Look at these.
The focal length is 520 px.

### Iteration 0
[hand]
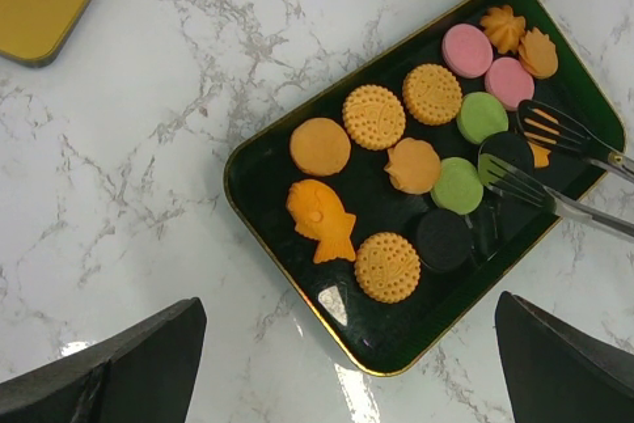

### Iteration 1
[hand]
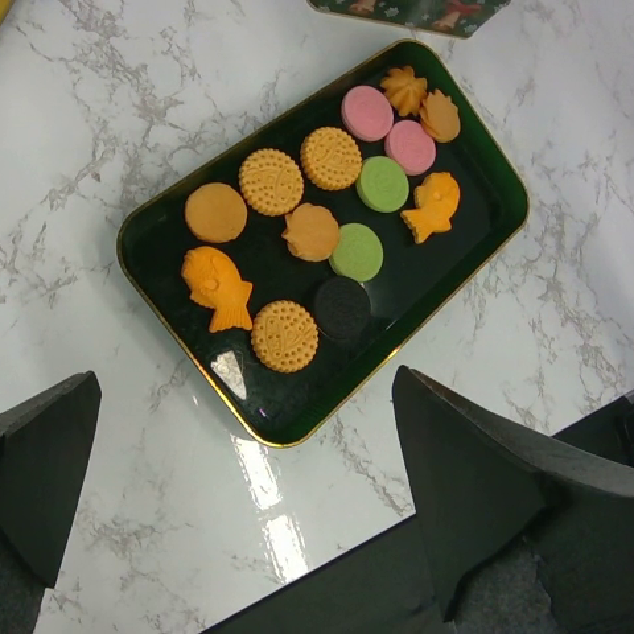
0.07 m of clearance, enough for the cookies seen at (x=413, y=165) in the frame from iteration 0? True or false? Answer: true
